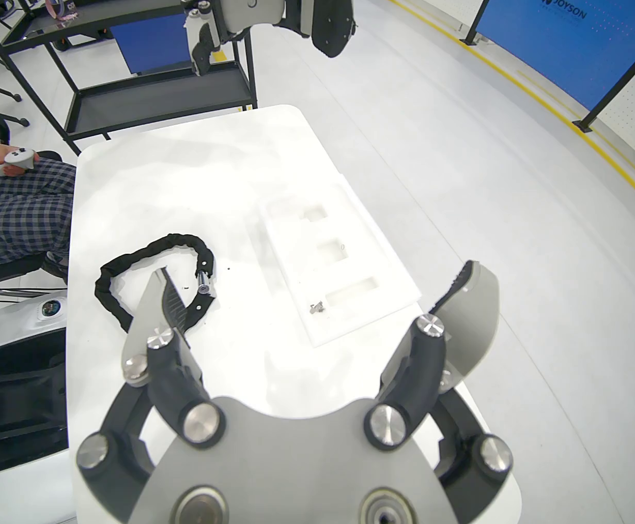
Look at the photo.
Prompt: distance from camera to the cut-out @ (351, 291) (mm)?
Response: 434 mm

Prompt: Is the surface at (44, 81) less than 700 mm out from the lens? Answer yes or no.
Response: no

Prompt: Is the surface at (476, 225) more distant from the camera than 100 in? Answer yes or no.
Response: no

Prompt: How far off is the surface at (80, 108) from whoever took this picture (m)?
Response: 0.944 m

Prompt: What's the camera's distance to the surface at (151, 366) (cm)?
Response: 7.5 cm

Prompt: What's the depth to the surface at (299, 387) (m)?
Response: 0.385 m

